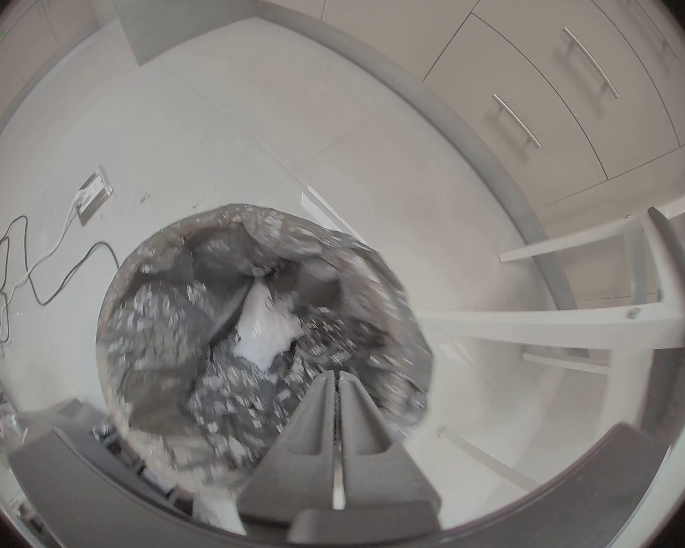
<question>Tell me the distance from the viewpoint to the spot at pixel (444, 351).
1) 0.436 meters 2) 0.781 meters</question>
<answer>1</answer>
<question>Camera-to-spot at pixel (150, 209) range?
1) 0.302 meters 2) 0.647 meters</question>
<answer>1</answer>
<question>The spot at pixel (458, 397) is less than 0.2 meters from camera, true?
1) No 2) Yes</question>
<answer>1</answer>
<question>Which is nearer to the camera, would you say: the spot at pixel (207, 172) or the spot at pixel (278, 93)?
1) the spot at pixel (278, 93) 2) the spot at pixel (207, 172)</question>
<answer>2</answer>
<question>the spot at pixel (262, 111) vs the spot at pixel (382, 118), which is further away
1) the spot at pixel (382, 118) 2) the spot at pixel (262, 111)</question>
<answer>1</answer>
<question>In three-dimensional space, how far apart are the spot at pixel (444, 351) and the spot at pixel (150, 209)?
1) 0.707 meters 2) 1.382 meters</question>
<answer>1</answer>
